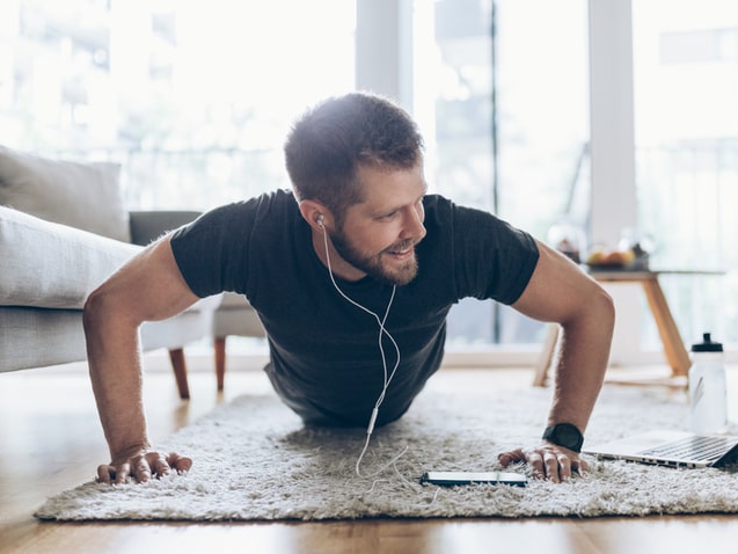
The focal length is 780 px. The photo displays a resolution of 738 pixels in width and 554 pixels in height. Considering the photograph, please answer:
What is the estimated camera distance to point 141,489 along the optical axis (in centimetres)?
105

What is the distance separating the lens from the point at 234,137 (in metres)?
3.63

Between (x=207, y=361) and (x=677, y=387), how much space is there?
1957mm

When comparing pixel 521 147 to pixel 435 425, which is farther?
pixel 521 147

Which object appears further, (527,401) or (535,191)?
(535,191)

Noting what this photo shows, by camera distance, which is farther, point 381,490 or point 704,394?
point 704,394

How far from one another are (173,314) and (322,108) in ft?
1.30

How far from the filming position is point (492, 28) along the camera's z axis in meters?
3.55

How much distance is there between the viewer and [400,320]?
49.1 inches

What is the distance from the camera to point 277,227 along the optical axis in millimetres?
1226

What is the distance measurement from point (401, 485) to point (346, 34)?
112 inches

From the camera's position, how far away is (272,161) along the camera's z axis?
144 inches

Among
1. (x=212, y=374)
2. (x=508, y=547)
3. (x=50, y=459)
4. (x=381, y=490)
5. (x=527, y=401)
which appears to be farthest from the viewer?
(x=212, y=374)

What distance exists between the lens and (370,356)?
1303 millimetres

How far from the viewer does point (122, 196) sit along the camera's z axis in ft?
8.23

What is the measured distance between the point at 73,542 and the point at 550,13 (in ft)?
10.7

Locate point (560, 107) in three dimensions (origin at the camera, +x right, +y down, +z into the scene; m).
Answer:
(0.88, -0.78, 3.53)

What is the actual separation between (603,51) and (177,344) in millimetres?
2334

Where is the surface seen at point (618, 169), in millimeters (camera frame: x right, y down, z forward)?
(1099, -473, 3392)

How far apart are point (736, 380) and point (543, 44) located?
1.74 metres

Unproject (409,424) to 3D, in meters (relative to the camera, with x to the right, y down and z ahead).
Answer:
(0.09, 0.31, 1.65)

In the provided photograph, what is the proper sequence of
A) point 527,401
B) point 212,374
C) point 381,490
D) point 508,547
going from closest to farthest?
1. point 508,547
2. point 381,490
3. point 527,401
4. point 212,374

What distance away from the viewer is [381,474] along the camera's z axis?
115 cm
